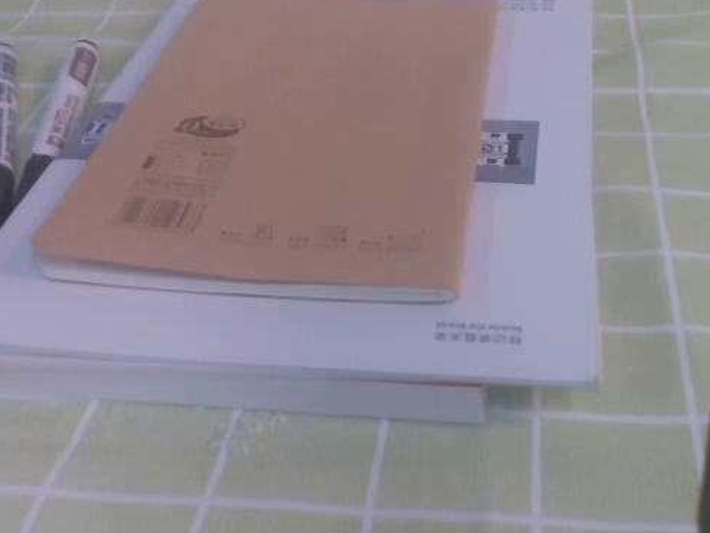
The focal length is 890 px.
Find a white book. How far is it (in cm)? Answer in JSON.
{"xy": [520, 326], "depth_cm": 28.0}
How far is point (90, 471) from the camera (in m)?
0.27
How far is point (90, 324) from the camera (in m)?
0.29
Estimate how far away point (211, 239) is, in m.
0.30
